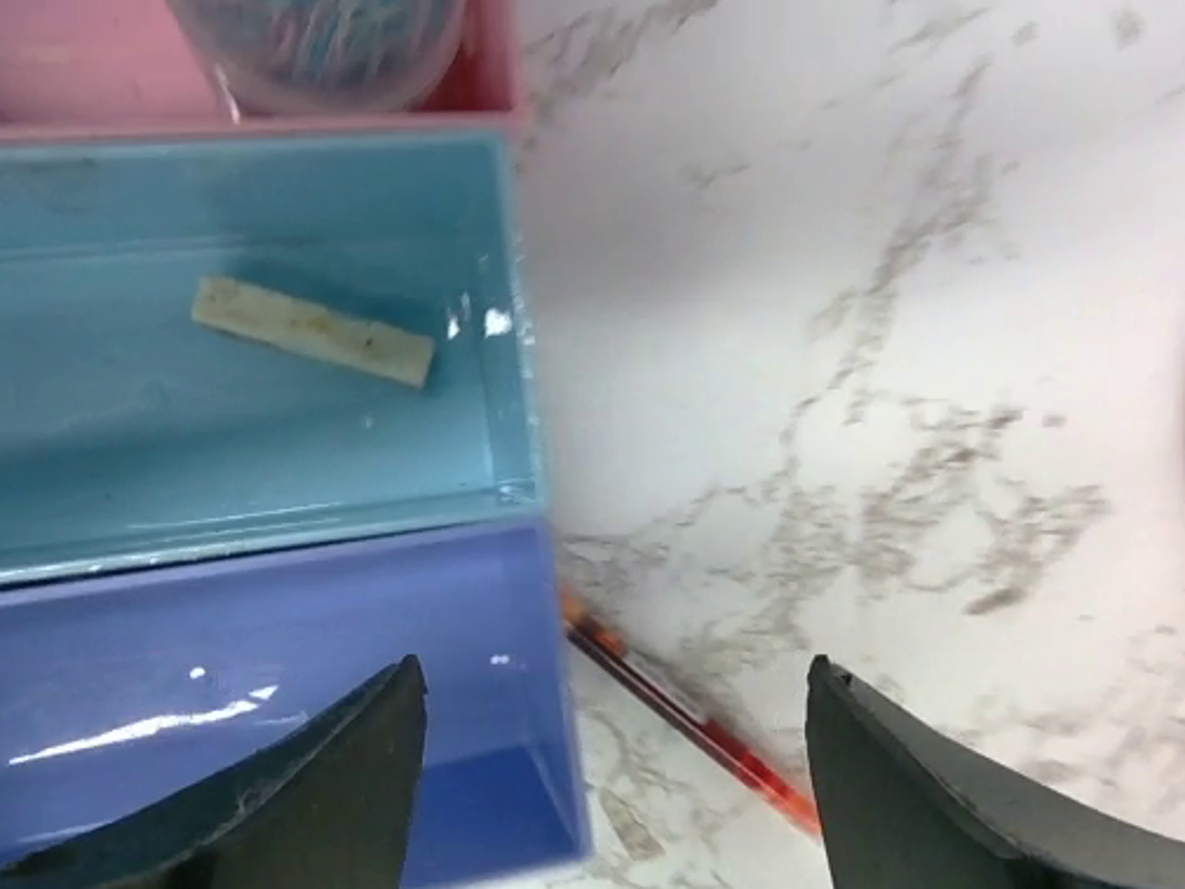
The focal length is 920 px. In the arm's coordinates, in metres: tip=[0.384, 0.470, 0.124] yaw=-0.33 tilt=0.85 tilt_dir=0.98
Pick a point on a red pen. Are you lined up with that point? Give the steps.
Red pen: pixel (594, 641)
Where the gripper would land if lowered vertically: (507, 617)
Error right in the image ~ 0.025 m
Error up in the image ~ -0.007 m
Image right, in the arm's axes = (cos(yaw), sin(yaw)) = (cos(-0.33), sin(-0.33)) = (0.946, -0.324)
Image up, in the arm's axes = (-sin(yaw), cos(yaw)) = (0.324, 0.946)
Move = error right * image right + error up * image up = 0.025 * (0.946, -0.324) + (-0.007) * (0.324, 0.946) = (0.021, -0.015) m
Goal = tip + move = (0.384, 0.470) + (0.021, -0.015) = (0.405, 0.455) m
Length of the move = sqrt(0.021**2 + (-0.015)**2) = 0.026 m
Lined up (within 0.02 m)? 0.026 >= 0.02, so no
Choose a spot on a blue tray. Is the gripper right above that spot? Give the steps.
Blue tray: pixel (69, 430)
Where the gripper would land if lowered vertically: (507, 617)
Error right in the image ~ -0.107 m
Error up in the image ~ 0.051 m
Image right, in the arm's axes = (cos(yaw), sin(yaw)) = (cos(-0.33), sin(-0.33)) = (0.946, -0.324)
Image up, in the arm's axes = (-sin(yaw), cos(yaw)) = (0.324, 0.946)
Move = error right * image right + error up * image up = -0.107 * (0.946, -0.324) + 0.051 * (0.324, 0.946) = (-0.085, 0.083) m
Goal = tip + move = (0.384, 0.470) + (-0.085, 0.083) = (0.299, 0.553) m
Length of the move = sqrt((-0.085)**2 + 0.083**2) = 0.119 m
Lined up (within 0.02 m)? 0.119 >= 0.02, so no
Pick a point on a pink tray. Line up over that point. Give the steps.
Pink tray: pixel (78, 69)
Where the gripper would land if lowered vertically: (507, 617)
Error right in the image ~ -0.102 m
Error up in the image ~ 0.136 m
Image right, in the arm's axes = (cos(yaw), sin(yaw)) = (cos(-0.33), sin(-0.33)) = (0.946, -0.324)
Image up, in the arm's axes = (-sin(yaw), cos(yaw)) = (0.324, 0.946)
Move = error right * image right + error up * image up = -0.102 * (0.946, -0.324) + 0.136 * (0.324, 0.946) = (-0.052, 0.162) m
Goal = tip + move = (0.384, 0.470) + (-0.052, 0.162) = (0.332, 0.632) m
Length of the move = sqrt((-0.052)**2 + 0.162**2) = 0.170 m
Lined up to begin with (within 0.02 m)? 0.170 >= 0.02, so no
